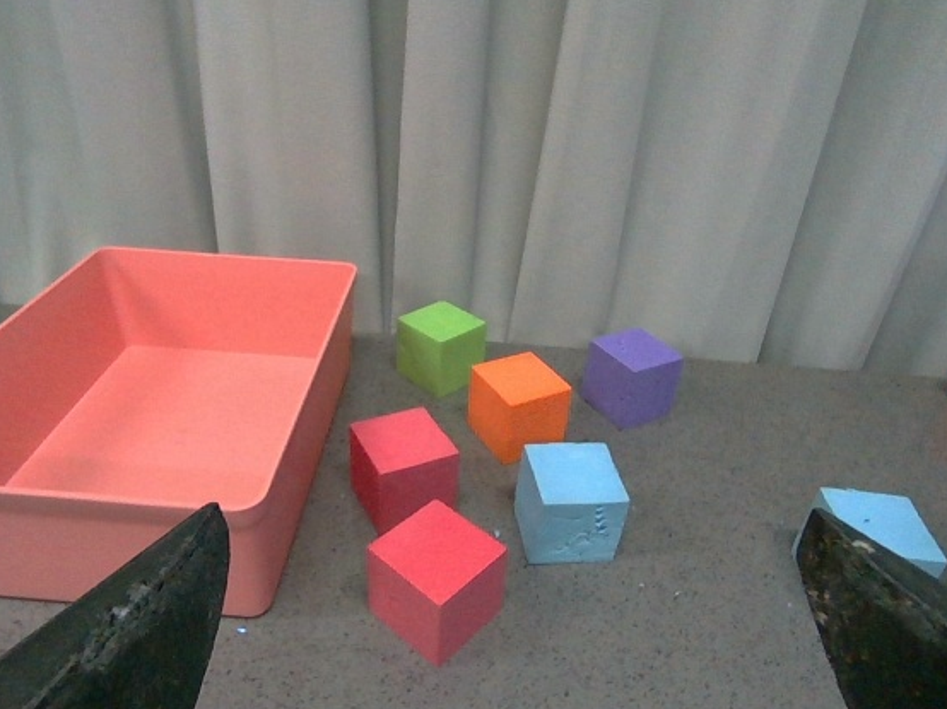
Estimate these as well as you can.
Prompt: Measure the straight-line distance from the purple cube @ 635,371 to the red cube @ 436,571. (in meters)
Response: Approximately 0.278m.

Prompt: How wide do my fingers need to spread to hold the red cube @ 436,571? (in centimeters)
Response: Approximately 7.9cm.

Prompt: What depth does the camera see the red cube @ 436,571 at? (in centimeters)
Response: Approximately 37.8cm.

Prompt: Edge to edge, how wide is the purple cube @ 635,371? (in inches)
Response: Approximately 3.2in.

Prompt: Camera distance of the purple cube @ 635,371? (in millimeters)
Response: Approximately 568mm.

